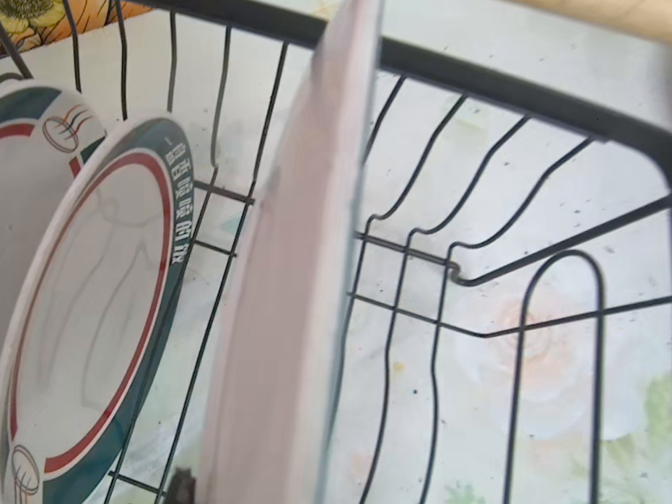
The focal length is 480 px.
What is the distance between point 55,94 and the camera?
0.626 ft

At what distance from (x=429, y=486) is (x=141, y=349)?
185mm

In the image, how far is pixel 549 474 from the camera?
335mm

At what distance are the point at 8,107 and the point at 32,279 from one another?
74mm

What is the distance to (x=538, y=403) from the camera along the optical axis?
0.346 m

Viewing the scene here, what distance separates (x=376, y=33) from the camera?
7.5 centimetres

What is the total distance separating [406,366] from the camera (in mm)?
331

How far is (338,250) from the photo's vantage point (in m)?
0.063

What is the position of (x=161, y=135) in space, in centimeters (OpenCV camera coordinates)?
(-8.2, -5.1, 21.2)

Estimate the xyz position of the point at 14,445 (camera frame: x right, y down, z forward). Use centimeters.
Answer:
(-11.3, 6.5, 15.4)

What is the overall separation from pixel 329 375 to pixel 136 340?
0.750 ft

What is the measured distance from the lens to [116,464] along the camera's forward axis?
27.1 centimetres

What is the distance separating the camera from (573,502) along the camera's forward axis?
0.334 m

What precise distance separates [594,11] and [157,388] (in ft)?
0.881

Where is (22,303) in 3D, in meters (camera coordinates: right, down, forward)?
(-0.101, 0.016, 0.139)

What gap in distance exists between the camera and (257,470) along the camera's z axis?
0.208 ft
